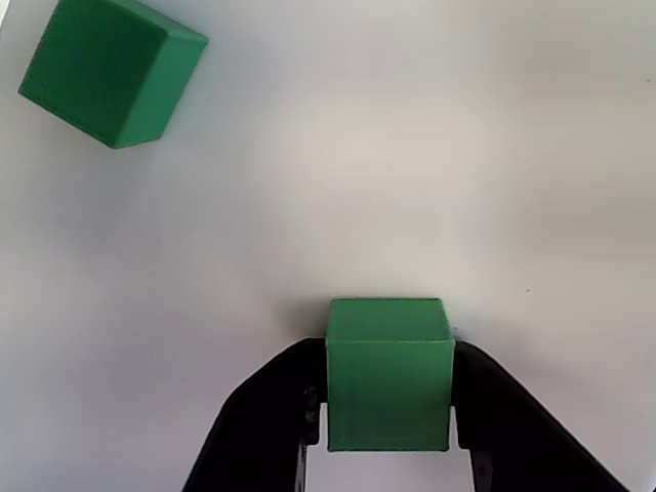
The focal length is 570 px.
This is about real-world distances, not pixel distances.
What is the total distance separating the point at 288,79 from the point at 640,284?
8.9 cm

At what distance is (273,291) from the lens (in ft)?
0.389

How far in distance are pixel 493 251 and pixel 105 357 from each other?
9.7 cm

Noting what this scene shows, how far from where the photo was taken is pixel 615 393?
119 mm

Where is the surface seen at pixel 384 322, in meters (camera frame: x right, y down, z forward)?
(0.003, 0.015, 0.108)

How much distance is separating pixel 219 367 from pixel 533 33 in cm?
10.1

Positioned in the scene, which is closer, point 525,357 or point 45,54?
point 45,54

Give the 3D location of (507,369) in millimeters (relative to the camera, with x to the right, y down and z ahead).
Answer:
(31, 28, 119)

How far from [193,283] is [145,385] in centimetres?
3.2

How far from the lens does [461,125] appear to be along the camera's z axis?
11.0 cm

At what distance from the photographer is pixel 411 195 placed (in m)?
0.113

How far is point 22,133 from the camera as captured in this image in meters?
0.115

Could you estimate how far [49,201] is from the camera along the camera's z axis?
118 millimetres

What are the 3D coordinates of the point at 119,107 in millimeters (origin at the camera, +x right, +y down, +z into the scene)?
(-43, -23, 86)

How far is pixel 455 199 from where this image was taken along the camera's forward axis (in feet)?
0.370

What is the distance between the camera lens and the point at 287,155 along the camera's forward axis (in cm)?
11.3

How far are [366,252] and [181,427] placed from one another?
0.213 ft

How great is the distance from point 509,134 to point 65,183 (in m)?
0.102

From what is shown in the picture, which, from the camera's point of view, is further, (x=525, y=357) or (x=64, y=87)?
(x=525, y=357)

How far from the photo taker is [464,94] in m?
0.109
